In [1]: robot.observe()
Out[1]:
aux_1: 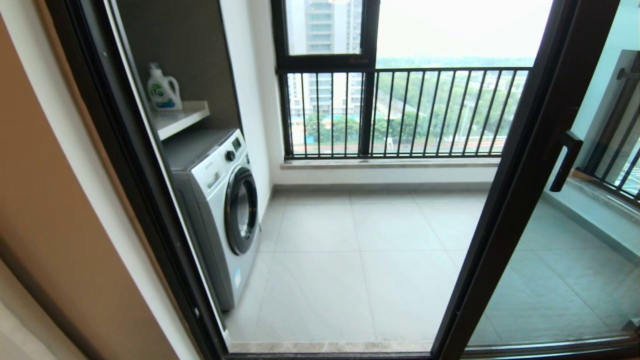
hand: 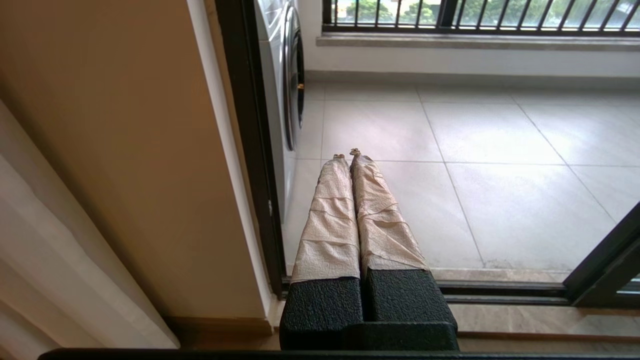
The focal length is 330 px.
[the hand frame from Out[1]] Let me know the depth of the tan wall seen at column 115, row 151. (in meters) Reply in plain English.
The depth is 0.5 m.
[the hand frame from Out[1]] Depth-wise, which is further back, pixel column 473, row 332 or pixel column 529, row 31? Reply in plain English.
Pixel column 529, row 31, it's more distant.
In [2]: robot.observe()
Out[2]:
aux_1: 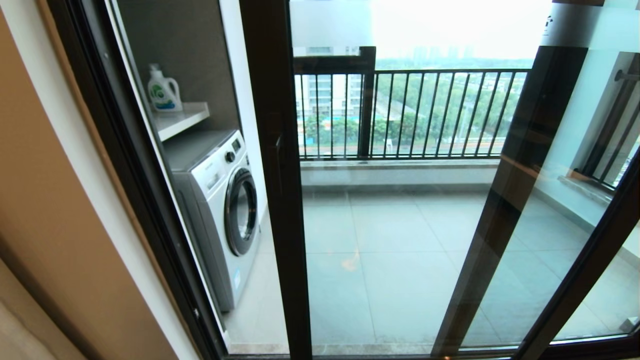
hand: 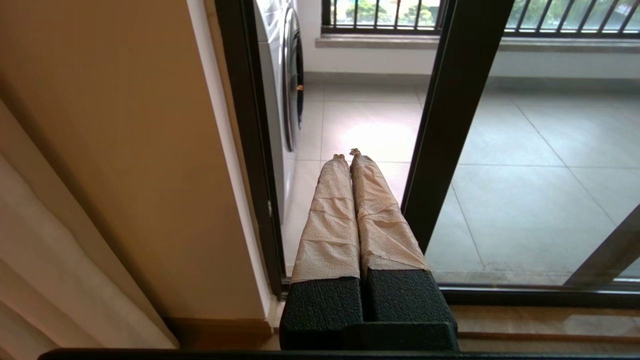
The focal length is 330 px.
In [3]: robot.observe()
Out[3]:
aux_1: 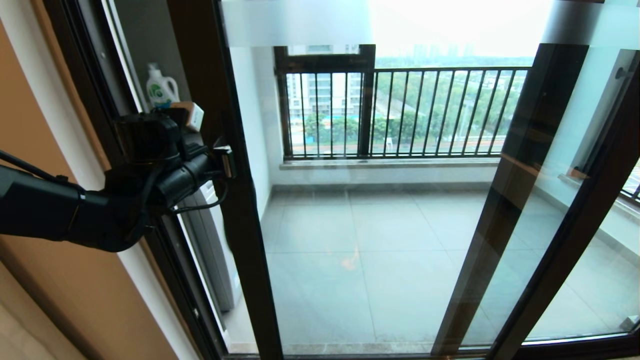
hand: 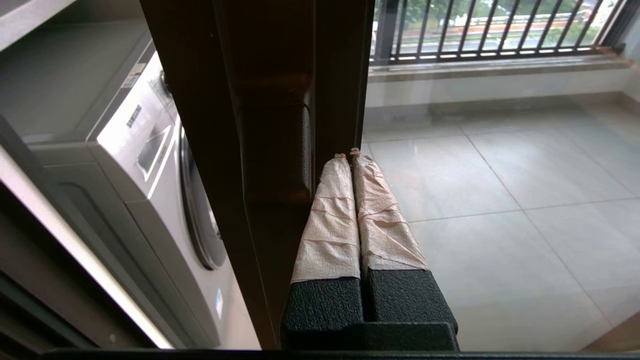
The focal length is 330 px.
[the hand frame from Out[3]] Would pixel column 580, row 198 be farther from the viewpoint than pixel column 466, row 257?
yes
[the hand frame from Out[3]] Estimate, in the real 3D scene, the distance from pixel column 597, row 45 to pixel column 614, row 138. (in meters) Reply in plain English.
They're about 0.7 m apart.
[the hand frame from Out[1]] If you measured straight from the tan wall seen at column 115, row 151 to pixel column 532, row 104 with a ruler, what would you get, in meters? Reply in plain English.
Somewhere around 2.2 m.
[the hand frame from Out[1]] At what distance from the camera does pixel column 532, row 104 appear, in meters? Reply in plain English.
I'd say 2.0 m.
